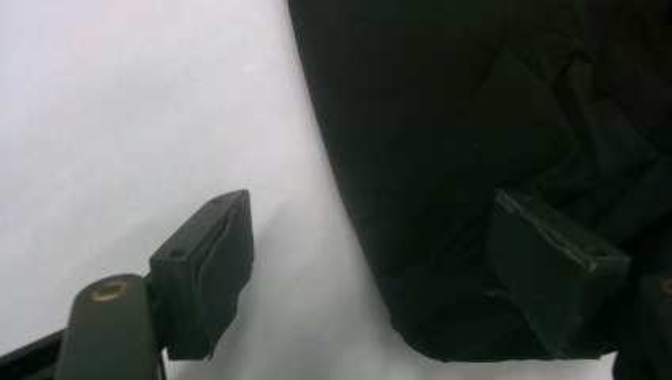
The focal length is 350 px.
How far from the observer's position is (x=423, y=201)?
14.8 cm

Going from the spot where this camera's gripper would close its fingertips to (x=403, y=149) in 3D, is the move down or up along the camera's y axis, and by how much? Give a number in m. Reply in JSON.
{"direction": "up", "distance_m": 0.026}

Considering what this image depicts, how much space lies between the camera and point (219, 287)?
0.076 metres

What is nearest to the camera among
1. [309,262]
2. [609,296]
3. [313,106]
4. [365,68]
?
[609,296]

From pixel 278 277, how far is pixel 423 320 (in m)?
0.049

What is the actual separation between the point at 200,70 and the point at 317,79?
0.163ft

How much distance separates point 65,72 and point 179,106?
44mm

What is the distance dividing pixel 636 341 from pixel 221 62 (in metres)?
0.158

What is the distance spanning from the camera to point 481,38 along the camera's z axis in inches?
7.91

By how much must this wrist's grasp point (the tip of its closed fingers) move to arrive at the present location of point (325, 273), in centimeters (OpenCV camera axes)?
(-1.3, 2.1, 0.6)

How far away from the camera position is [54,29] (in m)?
0.137

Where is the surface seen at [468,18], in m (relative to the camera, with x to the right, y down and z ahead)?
(0.077, -0.100, 0.199)

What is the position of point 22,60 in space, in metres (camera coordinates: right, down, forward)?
(-0.118, -0.049, 0.129)

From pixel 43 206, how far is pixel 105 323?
0.266 ft

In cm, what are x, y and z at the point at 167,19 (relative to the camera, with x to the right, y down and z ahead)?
(-7.5, -7.6, 15.1)

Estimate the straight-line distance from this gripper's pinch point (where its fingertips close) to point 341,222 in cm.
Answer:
1.8

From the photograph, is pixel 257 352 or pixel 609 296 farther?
pixel 257 352

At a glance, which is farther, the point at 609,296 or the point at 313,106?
the point at 313,106

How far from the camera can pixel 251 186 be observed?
0.128 metres

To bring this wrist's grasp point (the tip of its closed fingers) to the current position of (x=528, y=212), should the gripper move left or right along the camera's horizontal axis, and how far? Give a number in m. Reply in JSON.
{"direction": "right", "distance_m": 0.037}

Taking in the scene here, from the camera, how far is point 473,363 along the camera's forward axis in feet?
0.356

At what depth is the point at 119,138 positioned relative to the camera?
0.408ft

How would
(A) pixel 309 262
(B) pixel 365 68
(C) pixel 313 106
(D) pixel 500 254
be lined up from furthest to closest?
(B) pixel 365 68
(C) pixel 313 106
(A) pixel 309 262
(D) pixel 500 254

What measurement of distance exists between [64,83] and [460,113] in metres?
0.175

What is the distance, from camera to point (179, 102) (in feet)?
0.446

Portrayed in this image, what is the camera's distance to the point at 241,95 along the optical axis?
14.3cm

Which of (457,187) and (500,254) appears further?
(457,187)
